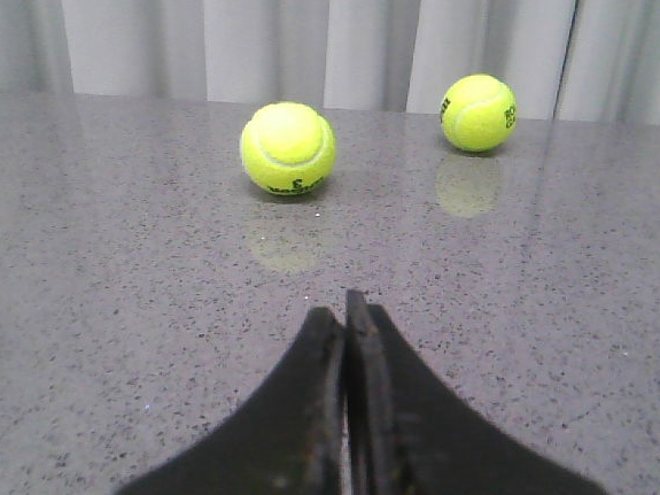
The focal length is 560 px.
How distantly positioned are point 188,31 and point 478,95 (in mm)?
336

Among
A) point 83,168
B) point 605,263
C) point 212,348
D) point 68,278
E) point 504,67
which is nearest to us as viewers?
point 212,348

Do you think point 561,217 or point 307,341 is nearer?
point 307,341

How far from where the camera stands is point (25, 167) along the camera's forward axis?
1.479 feet

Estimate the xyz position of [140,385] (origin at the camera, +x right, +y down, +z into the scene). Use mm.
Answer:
(-79, 57, 242)

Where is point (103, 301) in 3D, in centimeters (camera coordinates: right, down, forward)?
(-11.5, 2.7, 29.4)

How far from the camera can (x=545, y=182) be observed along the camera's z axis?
44.6cm

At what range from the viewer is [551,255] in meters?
0.343

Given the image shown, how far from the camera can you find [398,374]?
0.089 metres

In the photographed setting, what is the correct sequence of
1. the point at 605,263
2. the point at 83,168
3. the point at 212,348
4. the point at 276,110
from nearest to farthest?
the point at 212,348, the point at 605,263, the point at 276,110, the point at 83,168

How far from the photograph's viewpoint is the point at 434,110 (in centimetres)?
62.8

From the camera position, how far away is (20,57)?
0.649m

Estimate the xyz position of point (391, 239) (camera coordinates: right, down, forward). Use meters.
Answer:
(0.039, -0.005, 0.357)

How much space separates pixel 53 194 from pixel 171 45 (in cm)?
29.3

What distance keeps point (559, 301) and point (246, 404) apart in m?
0.256

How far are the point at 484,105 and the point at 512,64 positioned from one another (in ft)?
0.553

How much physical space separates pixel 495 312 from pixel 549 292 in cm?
4.0

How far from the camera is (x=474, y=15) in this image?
1.910 ft

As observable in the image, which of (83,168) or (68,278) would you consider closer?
(68,278)

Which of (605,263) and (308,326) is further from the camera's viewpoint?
(605,263)

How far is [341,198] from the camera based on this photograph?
1.352ft

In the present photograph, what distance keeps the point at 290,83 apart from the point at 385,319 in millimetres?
571

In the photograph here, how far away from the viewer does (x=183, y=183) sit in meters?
0.429
